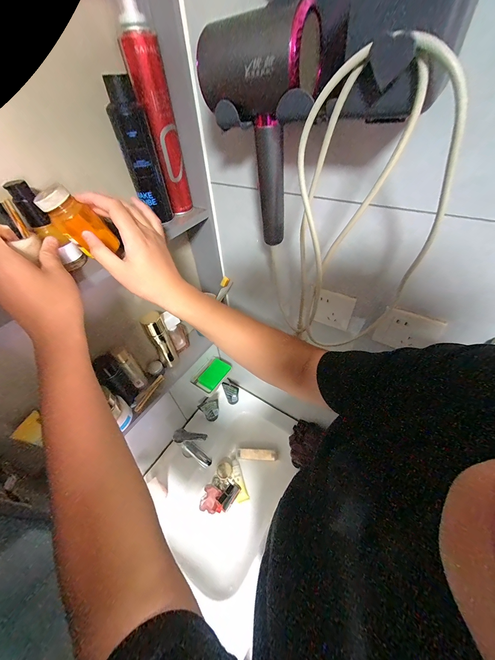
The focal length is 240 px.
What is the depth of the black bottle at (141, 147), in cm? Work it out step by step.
Endpoints: (111, 74), (165, 222)
True size ≈ 25.2 cm
Size in pixels = √((165 − 111)² + (222 − 74)²) = 158 px
Depth = focal length × true size ÷ size in pixels = 240 × 25.2 ÷ 158 = 38.3 cm
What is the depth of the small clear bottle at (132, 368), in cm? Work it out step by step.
Endpoints: (116, 348), (145, 388)
True size ≈ 11.0 cm
Size in pixels = √((145 − 116)² + (388 − 348)²) = 49 px
Depth = focal length × true size ÷ size in pixels = 240 × 11.0 ÷ 49 = 53.9 cm
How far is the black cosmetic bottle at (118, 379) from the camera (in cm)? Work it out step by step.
Endpoints: (98, 356), (133, 404)
True size ≈ 12.8 cm
Size in pixels = √((133 − 98)² + (404 − 356)²) = 59 px
Depth = focal length × true size ÷ size in pixels = 240 × 12.8 ÷ 59 = 52.1 cm
